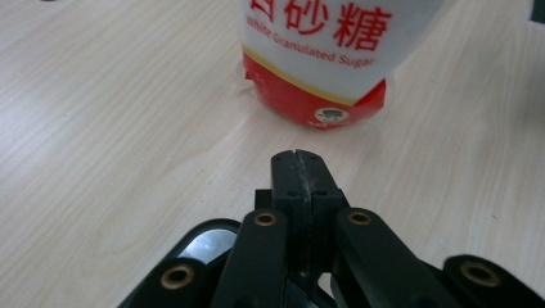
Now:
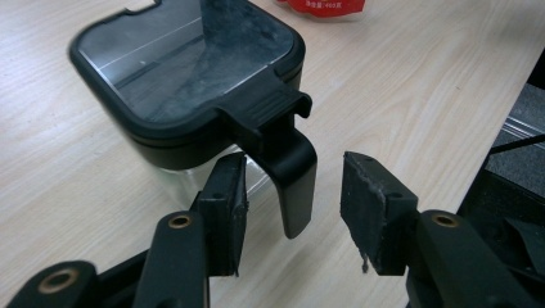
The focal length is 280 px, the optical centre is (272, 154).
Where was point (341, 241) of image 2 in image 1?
out of view
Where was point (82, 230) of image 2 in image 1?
out of view
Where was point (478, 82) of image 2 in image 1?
[514, 203]
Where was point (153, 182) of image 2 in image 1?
out of view
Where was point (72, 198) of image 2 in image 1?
out of view
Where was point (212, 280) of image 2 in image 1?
out of view
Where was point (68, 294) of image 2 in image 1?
on the gripper
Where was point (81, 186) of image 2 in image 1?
out of view
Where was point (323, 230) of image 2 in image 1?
out of view
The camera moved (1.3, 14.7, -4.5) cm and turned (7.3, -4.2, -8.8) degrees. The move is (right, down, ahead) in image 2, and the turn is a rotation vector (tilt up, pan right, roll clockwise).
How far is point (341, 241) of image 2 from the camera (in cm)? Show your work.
Same point in image 1: out of view, so can't triangulate
Depth ≈ 15.4 cm
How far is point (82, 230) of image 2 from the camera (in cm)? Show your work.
Same point in image 1: out of view, so can't triangulate
Depth ≈ 15.5 cm
